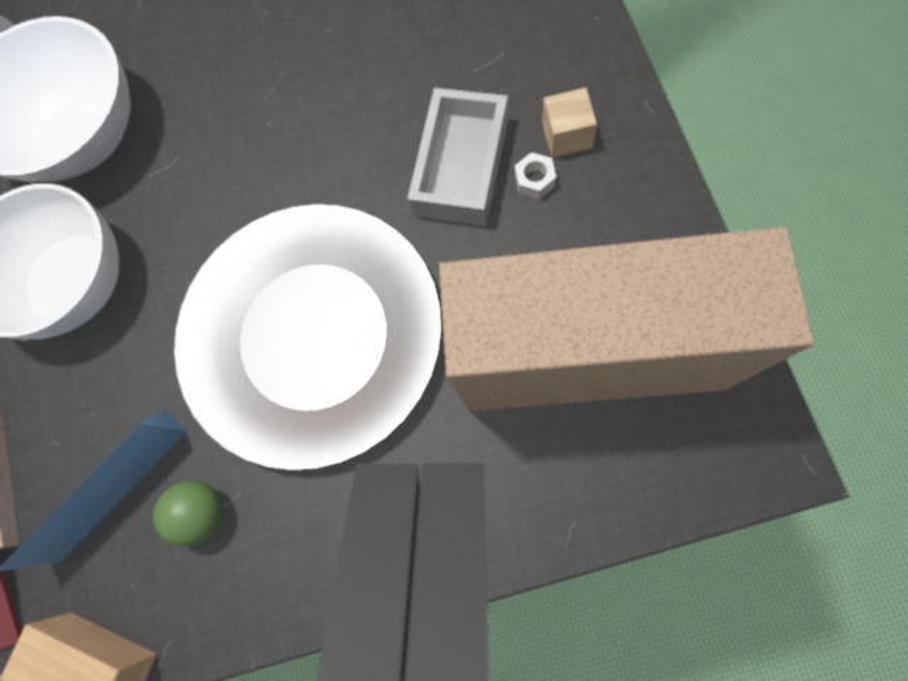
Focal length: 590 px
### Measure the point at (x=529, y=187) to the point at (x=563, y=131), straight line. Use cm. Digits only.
4

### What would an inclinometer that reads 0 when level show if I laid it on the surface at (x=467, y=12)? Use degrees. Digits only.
0

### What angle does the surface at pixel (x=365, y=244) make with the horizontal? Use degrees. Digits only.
21

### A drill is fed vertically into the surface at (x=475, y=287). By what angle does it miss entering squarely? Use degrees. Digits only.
0

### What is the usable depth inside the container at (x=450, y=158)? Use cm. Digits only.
2

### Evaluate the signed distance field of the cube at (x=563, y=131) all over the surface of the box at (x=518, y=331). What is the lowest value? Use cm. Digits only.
12

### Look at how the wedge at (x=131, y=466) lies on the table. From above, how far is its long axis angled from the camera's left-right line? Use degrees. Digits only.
47

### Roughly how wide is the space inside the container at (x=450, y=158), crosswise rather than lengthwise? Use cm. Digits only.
4

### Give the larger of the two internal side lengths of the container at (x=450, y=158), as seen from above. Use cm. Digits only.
8

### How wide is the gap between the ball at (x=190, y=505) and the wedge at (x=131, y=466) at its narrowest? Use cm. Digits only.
3

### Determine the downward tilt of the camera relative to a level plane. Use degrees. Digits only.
74

